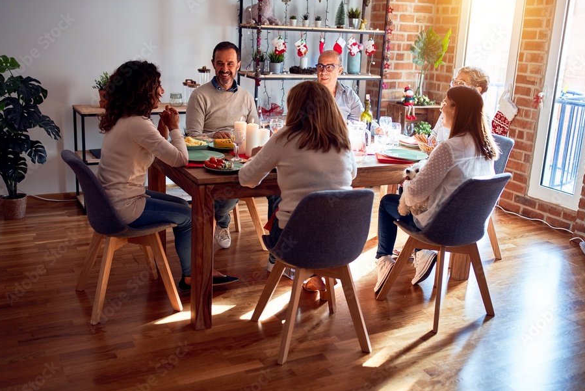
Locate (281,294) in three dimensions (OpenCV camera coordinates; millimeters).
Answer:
(-57, 522, 3198)

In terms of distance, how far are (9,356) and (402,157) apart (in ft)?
6.68

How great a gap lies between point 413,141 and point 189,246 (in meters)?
1.43

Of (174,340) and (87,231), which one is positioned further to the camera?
(87,231)

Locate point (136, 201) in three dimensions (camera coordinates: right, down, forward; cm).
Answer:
(-72, 3, 277)

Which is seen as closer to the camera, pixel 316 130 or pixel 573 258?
pixel 316 130

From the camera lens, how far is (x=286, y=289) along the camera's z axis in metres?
3.26

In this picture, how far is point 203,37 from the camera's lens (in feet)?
15.7

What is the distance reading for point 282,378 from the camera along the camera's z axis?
2.41 meters

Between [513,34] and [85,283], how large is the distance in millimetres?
3683

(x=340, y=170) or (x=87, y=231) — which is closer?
(x=340, y=170)

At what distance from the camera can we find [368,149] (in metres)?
3.35

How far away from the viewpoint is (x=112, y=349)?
2566 mm

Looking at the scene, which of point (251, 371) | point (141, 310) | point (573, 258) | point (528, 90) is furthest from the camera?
point (528, 90)

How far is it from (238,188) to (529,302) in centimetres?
169

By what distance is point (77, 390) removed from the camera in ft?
7.43

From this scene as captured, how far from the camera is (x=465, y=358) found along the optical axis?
2.63 metres

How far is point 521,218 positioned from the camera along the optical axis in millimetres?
4672

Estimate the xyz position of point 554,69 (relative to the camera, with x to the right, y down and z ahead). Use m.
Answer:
(1.92, -0.92, 4.43)

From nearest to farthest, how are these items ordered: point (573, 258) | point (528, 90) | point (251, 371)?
point (251, 371)
point (573, 258)
point (528, 90)

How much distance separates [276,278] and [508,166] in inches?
111

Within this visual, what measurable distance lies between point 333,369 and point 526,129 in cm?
298

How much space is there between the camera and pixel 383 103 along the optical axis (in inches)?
215
